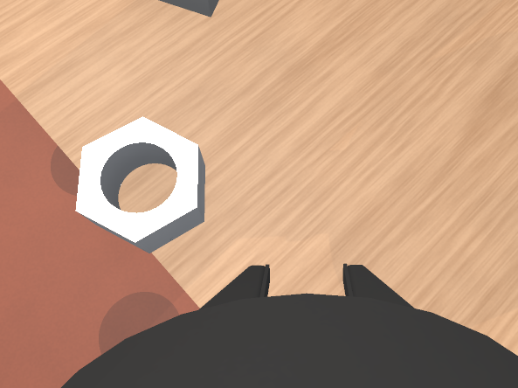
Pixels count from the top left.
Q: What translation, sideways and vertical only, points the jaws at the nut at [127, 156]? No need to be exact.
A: Translate 2 inches left and 1 inch up.
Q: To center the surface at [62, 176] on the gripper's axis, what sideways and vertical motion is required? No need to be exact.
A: About 3 inches left and 1 inch up.
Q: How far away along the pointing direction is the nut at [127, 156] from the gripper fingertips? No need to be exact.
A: Close to 1 inch.
